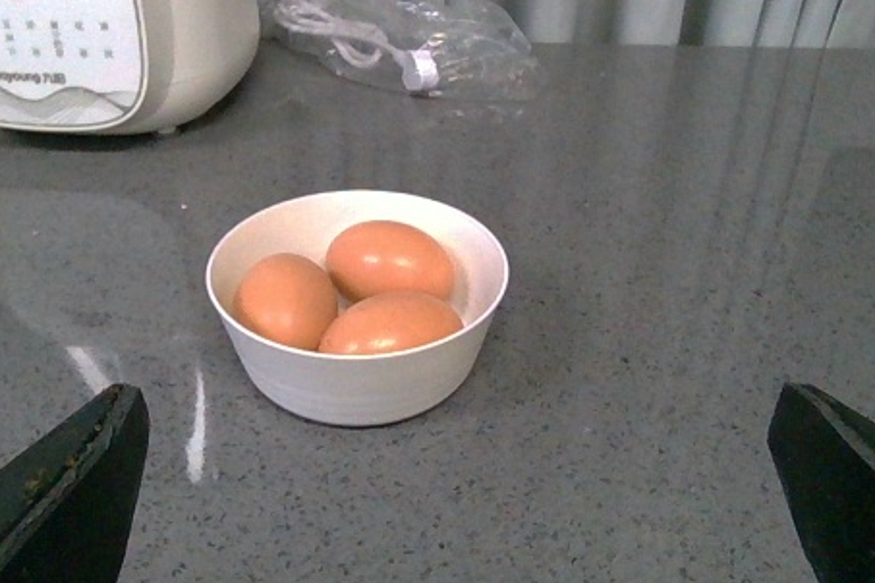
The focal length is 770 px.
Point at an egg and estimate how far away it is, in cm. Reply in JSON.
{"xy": [391, 321], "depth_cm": 27.6}
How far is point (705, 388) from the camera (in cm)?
30.6
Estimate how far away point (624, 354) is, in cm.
32.5
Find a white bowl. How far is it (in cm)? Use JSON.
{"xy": [317, 387], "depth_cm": 26.9}
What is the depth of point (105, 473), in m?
0.088
